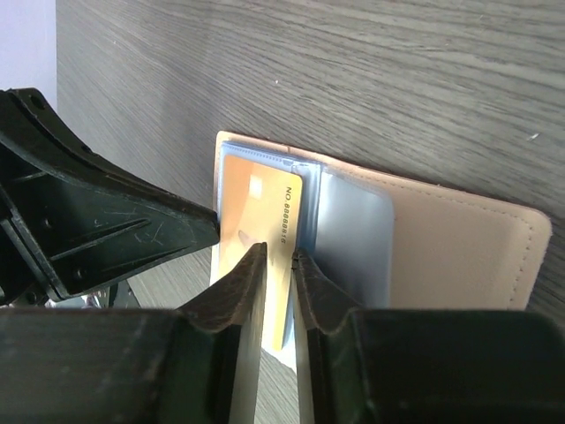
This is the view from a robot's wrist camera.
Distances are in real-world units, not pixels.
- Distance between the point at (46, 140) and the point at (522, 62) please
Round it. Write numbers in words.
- eighteen centimetres
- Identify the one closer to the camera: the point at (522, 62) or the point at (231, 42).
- the point at (522, 62)
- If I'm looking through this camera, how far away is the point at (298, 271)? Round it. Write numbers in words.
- eleven centimetres
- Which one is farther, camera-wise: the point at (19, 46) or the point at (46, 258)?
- the point at (19, 46)
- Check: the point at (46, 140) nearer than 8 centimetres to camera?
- no
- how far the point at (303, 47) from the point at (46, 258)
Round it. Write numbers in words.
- fifteen centimetres
